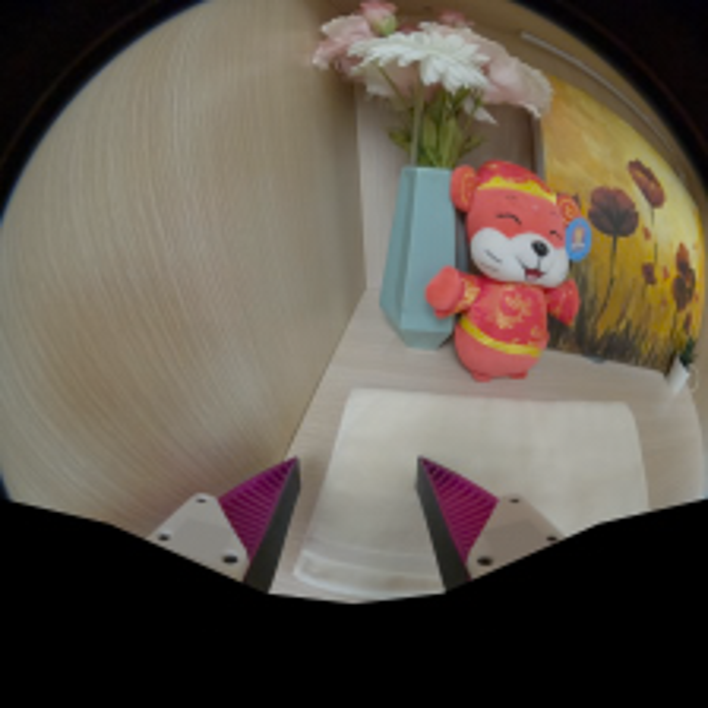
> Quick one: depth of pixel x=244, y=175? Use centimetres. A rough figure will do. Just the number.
12
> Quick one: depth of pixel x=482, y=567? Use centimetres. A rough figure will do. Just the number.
5
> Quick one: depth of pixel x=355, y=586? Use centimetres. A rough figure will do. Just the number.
14
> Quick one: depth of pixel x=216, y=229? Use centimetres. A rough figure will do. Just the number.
11
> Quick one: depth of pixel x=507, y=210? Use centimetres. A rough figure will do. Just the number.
18
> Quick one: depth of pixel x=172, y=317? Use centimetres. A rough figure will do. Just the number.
10
